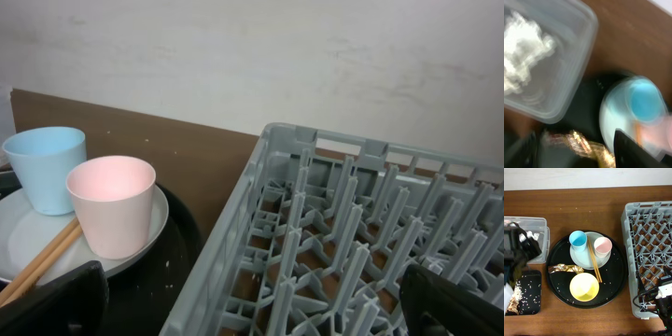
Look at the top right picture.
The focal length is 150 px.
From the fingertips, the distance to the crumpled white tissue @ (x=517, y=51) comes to 237 mm.
